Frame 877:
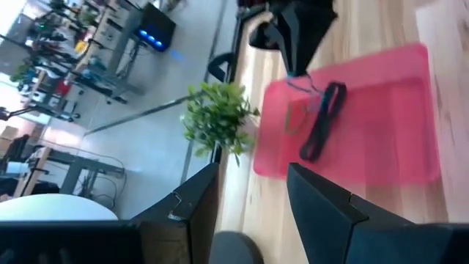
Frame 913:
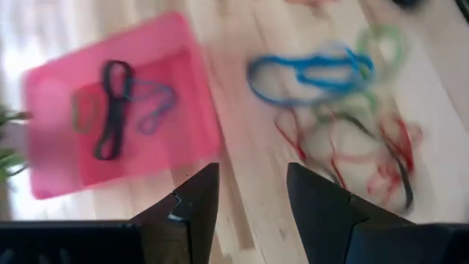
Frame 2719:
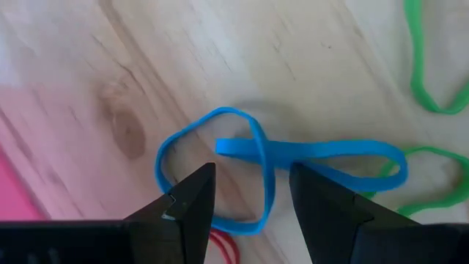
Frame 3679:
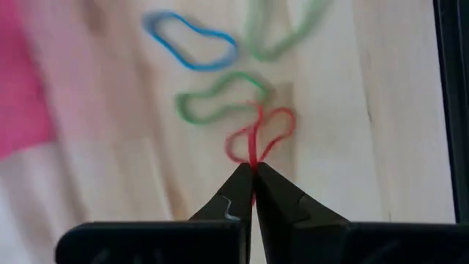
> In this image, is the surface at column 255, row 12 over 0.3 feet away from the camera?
Yes
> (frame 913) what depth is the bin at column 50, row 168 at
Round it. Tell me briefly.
That's 1 foot.
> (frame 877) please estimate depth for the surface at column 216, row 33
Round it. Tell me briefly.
Maybe 9 feet.
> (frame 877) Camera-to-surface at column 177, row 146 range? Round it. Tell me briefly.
It's roughly 8 feet from the lens.
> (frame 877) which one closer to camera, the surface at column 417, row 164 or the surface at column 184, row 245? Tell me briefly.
Going with the surface at column 184, row 245.
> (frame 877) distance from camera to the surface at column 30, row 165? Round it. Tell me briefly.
About 8 feet.
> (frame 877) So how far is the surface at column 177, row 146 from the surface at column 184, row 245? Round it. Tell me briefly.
8 feet
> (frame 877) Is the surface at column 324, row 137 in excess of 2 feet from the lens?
No
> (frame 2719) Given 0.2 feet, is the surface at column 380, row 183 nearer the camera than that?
No
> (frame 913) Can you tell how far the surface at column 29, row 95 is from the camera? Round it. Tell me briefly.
Close to 1 foot.
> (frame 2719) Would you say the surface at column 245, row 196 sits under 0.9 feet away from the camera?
Yes
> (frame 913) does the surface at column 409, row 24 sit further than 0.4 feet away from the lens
Yes
